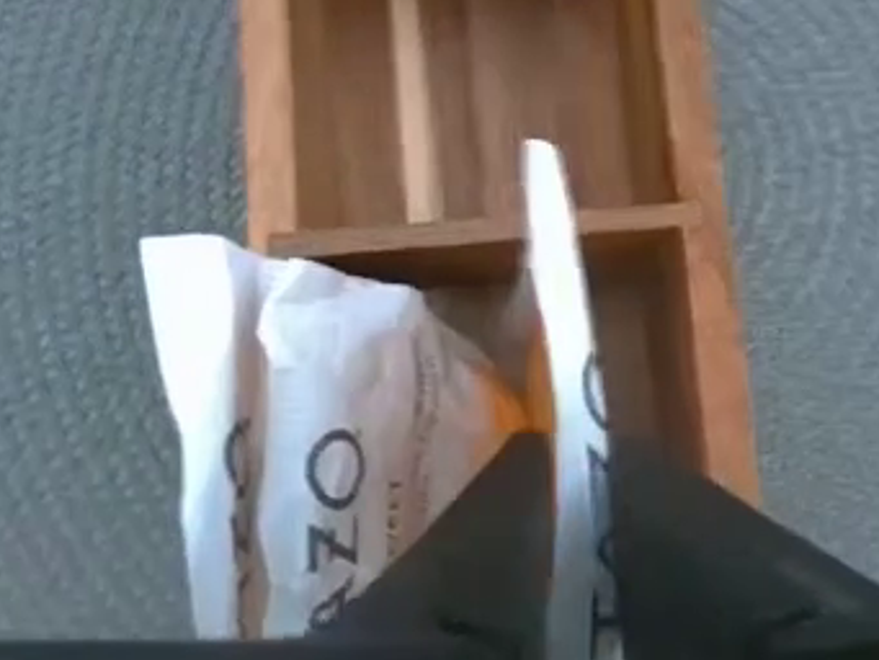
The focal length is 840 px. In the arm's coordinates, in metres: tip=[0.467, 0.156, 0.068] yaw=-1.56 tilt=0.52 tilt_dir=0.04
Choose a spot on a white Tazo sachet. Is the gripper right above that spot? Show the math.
White Tazo sachet: pixel (568, 413)
Going straight down, the gripper lands at: (557, 463)
Error right in the image ~ -0.002 m
Error up in the image ~ 0.007 m
Image right, in the arm's axes = (cos(yaw), sin(yaw)) = (cos(-1.56), sin(-1.56)) = (0.011, -1.000)
Image up, in the arm's axes = (-sin(yaw), cos(yaw)) = (1.000, 0.011)
Move = error right * image right + error up * image up = -0.002 * (0.011, -1.000) + 0.007 * (1.000, 0.011) = (0.007, 0.002) m
Goal = tip + move = (0.467, 0.156) + (0.007, 0.002) = (0.474, 0.158) m
Length of the move = sqrt(0.007**2 + 0.002**2) = 0.007 m
Lined up (within 0.02 m)? 0.007 < 0.02, so yes
